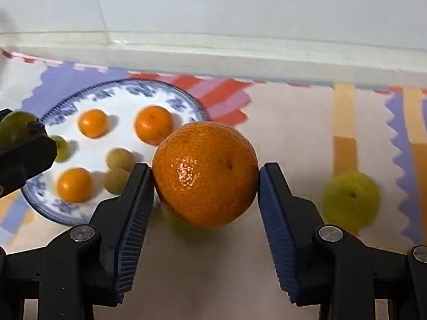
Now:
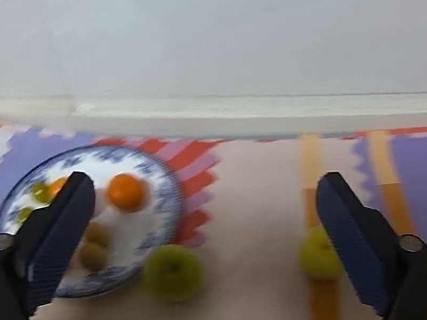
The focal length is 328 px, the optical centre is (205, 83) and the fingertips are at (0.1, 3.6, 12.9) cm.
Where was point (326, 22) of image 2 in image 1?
out of view
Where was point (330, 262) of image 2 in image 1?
[356, 210]
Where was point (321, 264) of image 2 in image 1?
[347, 212]
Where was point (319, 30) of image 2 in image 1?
out of view
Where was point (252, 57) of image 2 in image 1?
out of view
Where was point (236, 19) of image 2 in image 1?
out of view
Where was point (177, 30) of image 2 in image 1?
out of view
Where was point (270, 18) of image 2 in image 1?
out of view
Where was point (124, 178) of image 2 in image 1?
[154, 110]
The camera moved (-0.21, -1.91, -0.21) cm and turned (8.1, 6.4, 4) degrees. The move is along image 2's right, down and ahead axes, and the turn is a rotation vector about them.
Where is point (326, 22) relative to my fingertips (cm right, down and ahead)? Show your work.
In image 1: out of view, so can't triangulate
Depth ≈ 32.7 cm
Right of the camera ≈ 12.8 cm
Down from the camera ≈ -6.6 cm
From the fingertips = (right, down, depth) - fingertips = (12.8, -6.6, 32.7) - (0.1, 3.6, 12.9) = (12.7, -10.2, 19.8) cm
Between the fingers? no
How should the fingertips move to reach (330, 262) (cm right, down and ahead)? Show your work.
In image 1: (356, 210)
Lens distortion: too large to triangulate
Depth ≈ 21.2 cm
Right of the camera ≈ 9.6 cm
Down from the camera ≈ 13.8 cm
From the fingertips = (right, down, depth) - fingertips = (9.6, 13.8, 21.2) - (0.1, 3.6, 12.9) = (9.5, 10.2, 8.3) cm
Between the fingers? no
